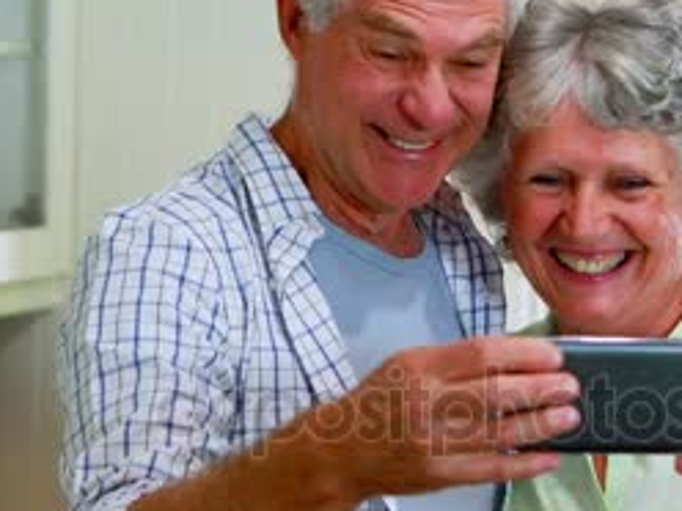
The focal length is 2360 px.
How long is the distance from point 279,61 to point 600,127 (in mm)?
1428

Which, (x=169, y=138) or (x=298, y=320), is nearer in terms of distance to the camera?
(x=298, y=320)

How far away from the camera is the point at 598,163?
1.69 m

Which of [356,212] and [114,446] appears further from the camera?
[356,212]

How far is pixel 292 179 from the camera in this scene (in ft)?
5.44

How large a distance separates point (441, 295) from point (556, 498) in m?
0.18

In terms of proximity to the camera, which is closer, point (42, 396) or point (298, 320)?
point (298, 320)

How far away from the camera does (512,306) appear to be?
2.72 metres

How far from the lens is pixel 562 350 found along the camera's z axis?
1370 mm

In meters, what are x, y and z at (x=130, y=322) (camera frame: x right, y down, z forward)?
(-0.13, 0.04, 1.47)

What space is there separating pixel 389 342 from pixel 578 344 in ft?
1.07

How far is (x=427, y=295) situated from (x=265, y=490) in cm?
47

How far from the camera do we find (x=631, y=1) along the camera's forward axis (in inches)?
67.9

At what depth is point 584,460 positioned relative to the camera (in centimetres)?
172

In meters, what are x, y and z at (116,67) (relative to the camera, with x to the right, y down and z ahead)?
(-0.30, -0.25, 3.15)

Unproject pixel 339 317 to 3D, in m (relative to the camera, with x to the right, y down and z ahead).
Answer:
(0.00, 0.04, 1.67)

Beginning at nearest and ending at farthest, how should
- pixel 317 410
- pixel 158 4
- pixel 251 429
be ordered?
pixel 317 410
pixel 251 429
pixel 158 4

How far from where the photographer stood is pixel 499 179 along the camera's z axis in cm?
174

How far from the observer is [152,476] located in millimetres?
1422

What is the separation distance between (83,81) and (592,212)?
1589 millimetres

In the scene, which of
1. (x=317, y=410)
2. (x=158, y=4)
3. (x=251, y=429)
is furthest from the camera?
(x=158, y=4)

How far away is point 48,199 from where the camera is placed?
313 cm

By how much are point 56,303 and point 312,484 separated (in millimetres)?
1949
